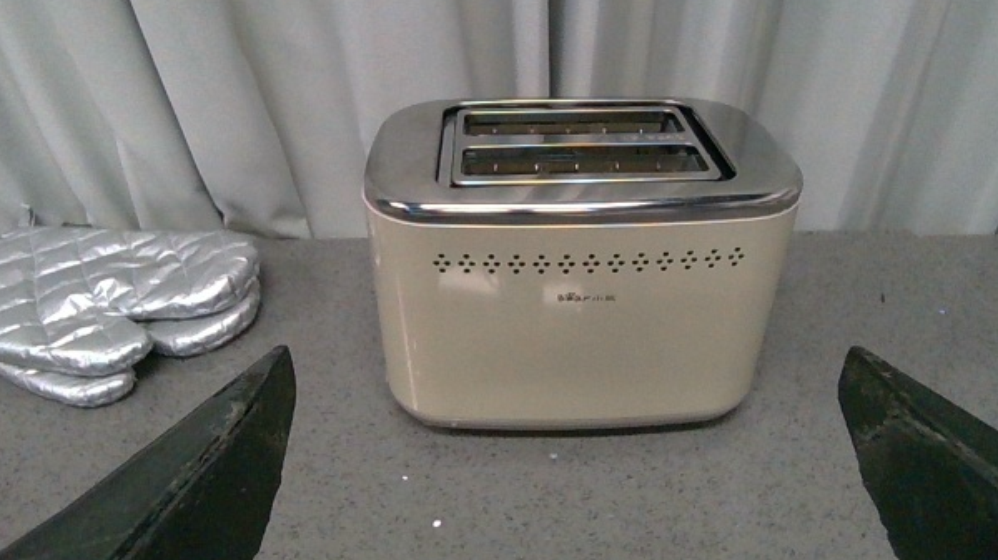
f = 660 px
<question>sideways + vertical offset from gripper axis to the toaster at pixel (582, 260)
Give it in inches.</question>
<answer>Right: 1.4 inches / down: 5.0 inches</answer>
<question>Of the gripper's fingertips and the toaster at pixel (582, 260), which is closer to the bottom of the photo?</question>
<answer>The gripper's fingertips</answer>
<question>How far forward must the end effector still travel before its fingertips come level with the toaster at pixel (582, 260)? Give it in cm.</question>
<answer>Roughly 21.8 centimetres</answer>
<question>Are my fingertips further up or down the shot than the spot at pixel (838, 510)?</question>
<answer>Up</answer>
